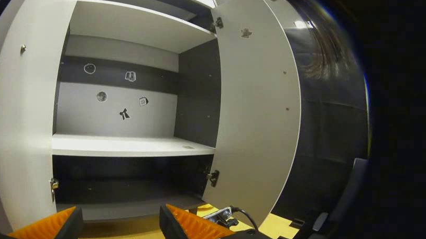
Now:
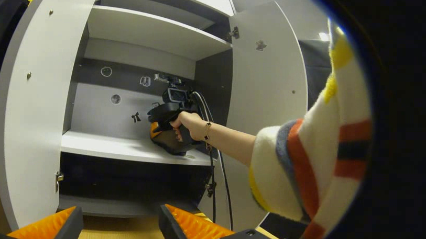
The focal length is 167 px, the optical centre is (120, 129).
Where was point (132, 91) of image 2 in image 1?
[118, 87]
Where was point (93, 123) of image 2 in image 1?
[80, 124]
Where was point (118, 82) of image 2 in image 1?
[102, 79]
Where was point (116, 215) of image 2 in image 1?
[121, 218]
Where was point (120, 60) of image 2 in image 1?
[103, 56]
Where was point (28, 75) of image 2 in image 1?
[22, 49]
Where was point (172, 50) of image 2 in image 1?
[155, 44]
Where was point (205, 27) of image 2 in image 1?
[188, 19]
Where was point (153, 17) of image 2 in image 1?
[138, 9]
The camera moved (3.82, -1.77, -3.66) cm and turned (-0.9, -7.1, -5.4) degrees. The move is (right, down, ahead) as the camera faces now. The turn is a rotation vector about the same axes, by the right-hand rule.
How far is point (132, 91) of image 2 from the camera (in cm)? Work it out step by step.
Match in image 1: (118, 87)
Lens distortion: too large to triangulate
Estimated depth ≈ 66.7 cm
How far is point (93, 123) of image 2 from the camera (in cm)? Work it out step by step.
Match in image 1: (80, 124)
Lens distortion: small
With the camera's turn undone = (80, 124) rotated by (0.9, 7.1, 5.4) degrees = (102, 119)
Disparity in x = 102 − 93 = 9 px, too small to triangulate
Estimated depth ≈ 67.3 cm
